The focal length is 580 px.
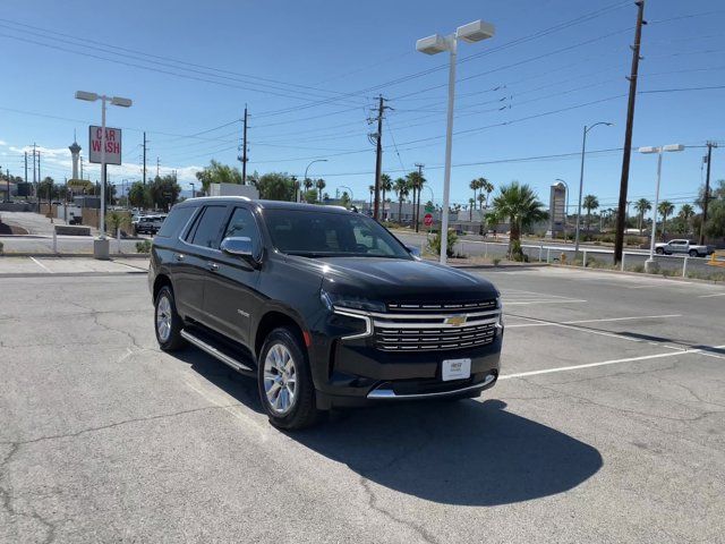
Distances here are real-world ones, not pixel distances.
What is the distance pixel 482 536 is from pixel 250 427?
86.2 inches

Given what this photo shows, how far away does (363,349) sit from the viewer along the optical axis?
411 centimetres

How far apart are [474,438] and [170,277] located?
162 inches

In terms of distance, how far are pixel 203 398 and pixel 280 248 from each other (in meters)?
1.63

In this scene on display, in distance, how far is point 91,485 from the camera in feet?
11.9

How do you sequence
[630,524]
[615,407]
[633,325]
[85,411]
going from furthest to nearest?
[633,325], [615,407], [85,411], [630,524]

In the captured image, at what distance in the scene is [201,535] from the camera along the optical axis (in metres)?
3.11

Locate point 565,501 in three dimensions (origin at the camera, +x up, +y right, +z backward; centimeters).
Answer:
(-148, 131, -371)

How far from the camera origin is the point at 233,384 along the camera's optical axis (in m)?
5.97

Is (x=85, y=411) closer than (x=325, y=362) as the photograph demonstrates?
No

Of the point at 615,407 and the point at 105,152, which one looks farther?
the point at 105,152

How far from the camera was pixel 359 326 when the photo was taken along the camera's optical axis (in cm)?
414

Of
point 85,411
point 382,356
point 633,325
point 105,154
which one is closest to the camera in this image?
point 382,356

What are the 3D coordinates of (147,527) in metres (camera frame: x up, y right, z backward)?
(-1.40, -1.18, -3.17)

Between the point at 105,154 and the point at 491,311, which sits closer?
the point at 491,311

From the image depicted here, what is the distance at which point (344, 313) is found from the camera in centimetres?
417

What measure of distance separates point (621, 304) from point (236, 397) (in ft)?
41.9

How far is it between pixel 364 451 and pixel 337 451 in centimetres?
21

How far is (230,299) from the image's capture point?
545 centimetres

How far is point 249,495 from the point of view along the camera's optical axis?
11.7 feet

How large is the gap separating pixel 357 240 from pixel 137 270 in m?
14.4

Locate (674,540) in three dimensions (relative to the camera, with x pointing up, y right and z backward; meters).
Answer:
(-1.53, 1.78, -3.29)

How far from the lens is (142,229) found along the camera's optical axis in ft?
152
